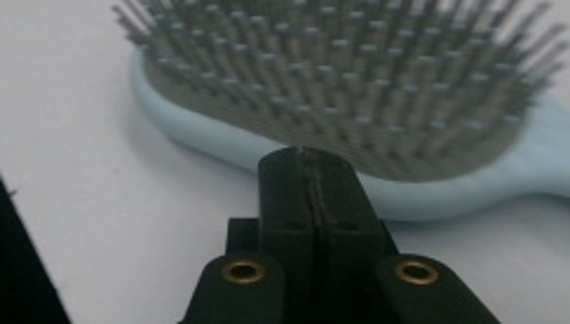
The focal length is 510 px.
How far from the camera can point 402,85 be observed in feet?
0.352

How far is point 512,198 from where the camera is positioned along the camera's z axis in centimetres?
13.7

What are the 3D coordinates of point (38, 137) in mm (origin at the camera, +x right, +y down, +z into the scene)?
(-77, -8, 156)

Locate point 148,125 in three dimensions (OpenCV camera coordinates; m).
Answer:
(-0.042, -0.011, 0.157)

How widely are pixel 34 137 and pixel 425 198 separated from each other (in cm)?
11.9

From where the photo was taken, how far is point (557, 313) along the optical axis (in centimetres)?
11.8

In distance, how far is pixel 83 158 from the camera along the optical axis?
15.0 centimetres

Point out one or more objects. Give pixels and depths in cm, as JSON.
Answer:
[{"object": "brush", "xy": [374, 73], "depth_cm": 11.3}]

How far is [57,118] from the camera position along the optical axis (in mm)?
161

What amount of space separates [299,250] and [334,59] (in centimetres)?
5.3

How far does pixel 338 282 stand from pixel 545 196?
8.5 cm

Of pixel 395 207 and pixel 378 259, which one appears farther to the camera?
pixel 395 207

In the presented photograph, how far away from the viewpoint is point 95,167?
148 mm

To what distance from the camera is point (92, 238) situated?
0.134 m

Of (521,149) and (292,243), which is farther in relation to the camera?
(521,149)

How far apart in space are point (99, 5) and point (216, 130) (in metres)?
0.105

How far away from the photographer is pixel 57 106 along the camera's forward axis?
16.3 cm

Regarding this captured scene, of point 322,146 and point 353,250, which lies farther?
point 322,146
